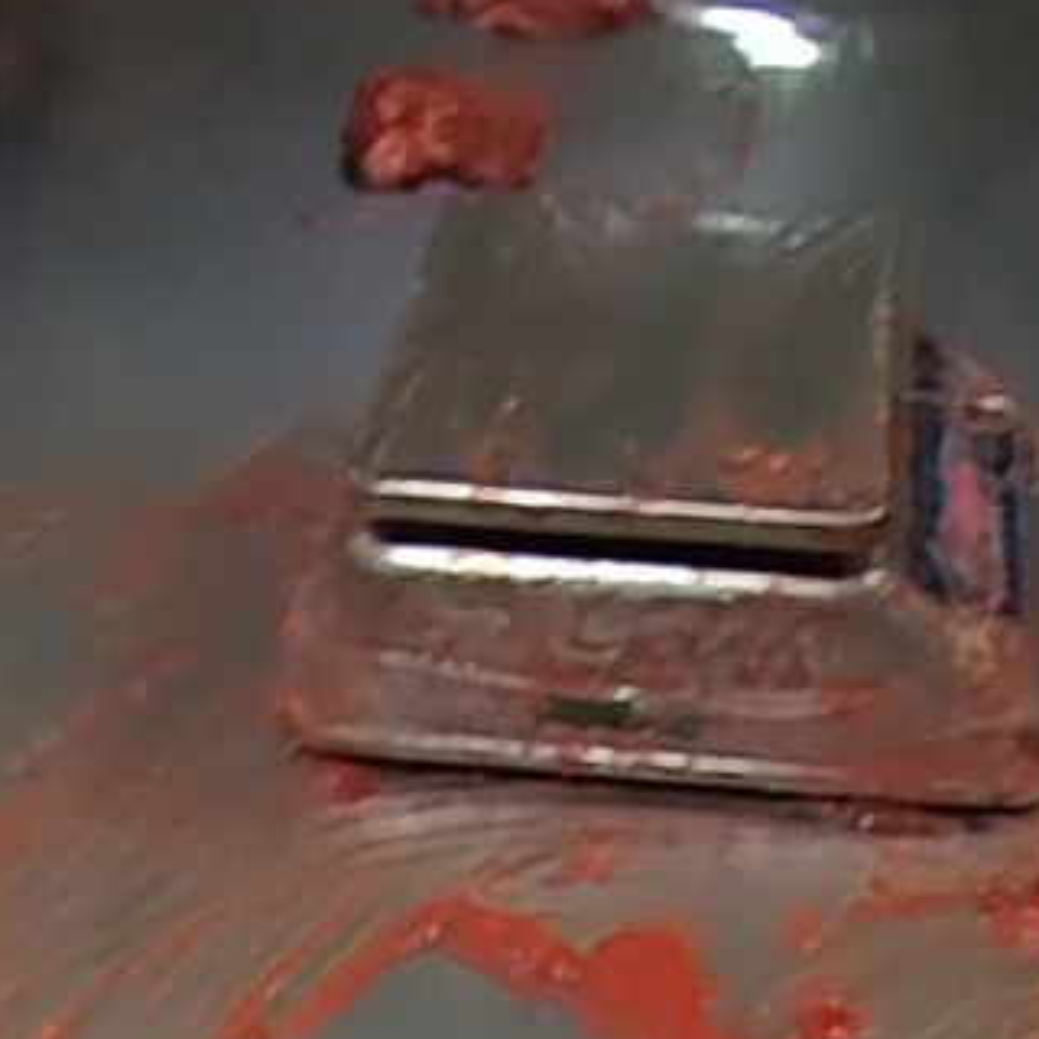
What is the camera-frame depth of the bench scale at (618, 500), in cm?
79.3
